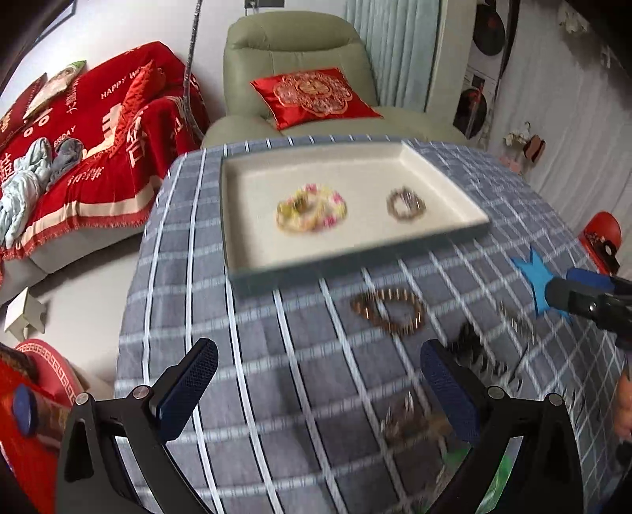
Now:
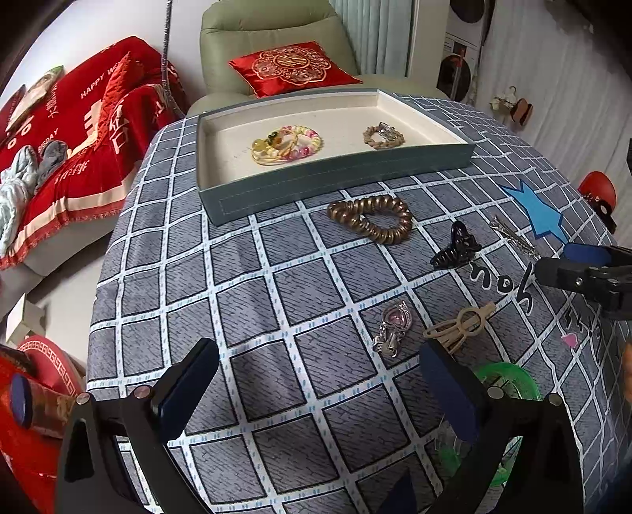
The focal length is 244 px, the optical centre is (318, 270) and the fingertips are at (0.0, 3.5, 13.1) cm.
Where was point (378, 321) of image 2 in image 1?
[386, 410]
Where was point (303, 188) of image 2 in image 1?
[326, 268]
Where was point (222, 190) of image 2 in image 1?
[251, 277]
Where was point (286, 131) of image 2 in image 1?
[311, 191]
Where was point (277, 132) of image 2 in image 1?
[302, 195]
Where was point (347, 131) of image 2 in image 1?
[370, 195]
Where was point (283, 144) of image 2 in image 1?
[307, 209]
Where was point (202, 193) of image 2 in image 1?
[231, 275]
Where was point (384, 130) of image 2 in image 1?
[407, 196]
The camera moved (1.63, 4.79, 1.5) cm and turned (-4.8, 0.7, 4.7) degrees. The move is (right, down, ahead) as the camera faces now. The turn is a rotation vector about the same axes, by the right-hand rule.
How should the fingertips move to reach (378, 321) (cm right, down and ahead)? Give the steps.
Same point in image 1: (386, 410)
Lens distortion: too large to triangulate
Depth by eye ≈ 13.4 cm
Right of the camera = (x - centre x) · depth / focal length = (378 - 318) · 13.4 / 244 = 3.3 cm
Down from the camera = (y - centre y) · depth / focal length = (321 - 270) · 13.4 / 244 = 2.8 cm
From the fingertips = (right, down, depth) - fingertips = (3.3, 2.8, 13.4) - (0.0, 3.5, 13.1) = (3.3, -0.7, 0.3) cm
Would the fingertips close on that exact spot? maybe
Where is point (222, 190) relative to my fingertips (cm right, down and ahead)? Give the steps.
Same point in image 1: (251, 277)
Lens distortion: too large to triangulate
Depth by eye ≈ 15.3 cm
Right of the camera ≈ -6.7 cm
Down from the camera ≈ -5.5 cm
From the fingertips = (right, down, depth) - fingertips = (-6.7, -5.5, 15.3) - (0.0, 3.5, 13.1) = (-6.7, -9.0, 2.2) cm
Would the fingertips close on that exact spot? no
